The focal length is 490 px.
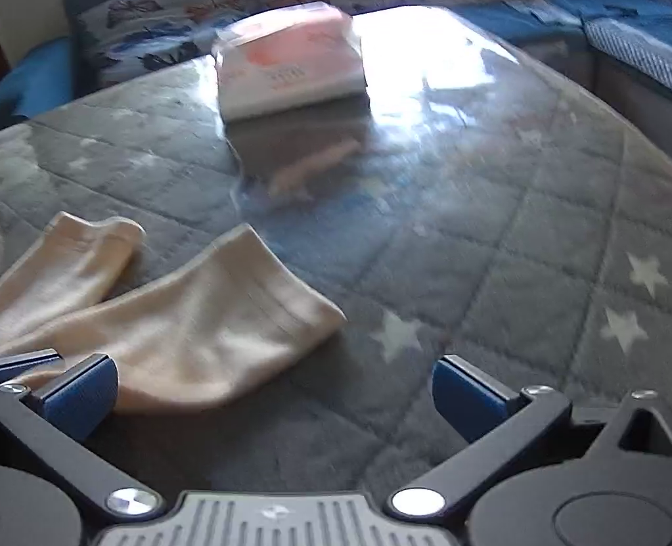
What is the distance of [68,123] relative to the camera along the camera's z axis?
45.0 centimetres

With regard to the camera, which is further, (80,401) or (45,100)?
(45,100)

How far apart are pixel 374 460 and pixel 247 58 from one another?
30.4cm

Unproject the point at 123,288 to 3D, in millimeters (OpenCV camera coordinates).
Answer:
(-115, 10, 248)

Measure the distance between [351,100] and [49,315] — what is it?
0.268 metres

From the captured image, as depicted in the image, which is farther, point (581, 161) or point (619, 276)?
point (581, 161)

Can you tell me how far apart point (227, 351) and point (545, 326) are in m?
0.136

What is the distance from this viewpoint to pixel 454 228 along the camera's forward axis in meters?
0.246

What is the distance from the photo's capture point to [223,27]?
1444mm

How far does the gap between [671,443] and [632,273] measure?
6.52 inches

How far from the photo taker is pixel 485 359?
0.189 meters

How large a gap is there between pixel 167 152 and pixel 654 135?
4.602 feet

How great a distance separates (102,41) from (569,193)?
1696 mm

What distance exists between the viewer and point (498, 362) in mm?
187

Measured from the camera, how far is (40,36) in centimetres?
154.1

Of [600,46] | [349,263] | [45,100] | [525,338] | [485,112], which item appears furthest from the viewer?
[600,46]

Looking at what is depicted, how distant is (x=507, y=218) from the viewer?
24.5 centimetres

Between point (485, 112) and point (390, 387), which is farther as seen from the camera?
point (485, 112)

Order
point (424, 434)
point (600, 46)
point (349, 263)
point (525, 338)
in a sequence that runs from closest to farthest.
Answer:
point (424, 434), point (525, 338), point (349, 263), point (600, 46)

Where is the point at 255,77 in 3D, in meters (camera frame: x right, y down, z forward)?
(-0.059, -0.150, 0.350)

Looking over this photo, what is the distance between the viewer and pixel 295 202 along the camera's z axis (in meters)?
0.280

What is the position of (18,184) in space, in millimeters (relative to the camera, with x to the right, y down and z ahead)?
(-285, -77, 369)

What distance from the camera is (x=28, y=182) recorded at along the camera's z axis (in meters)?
0.367
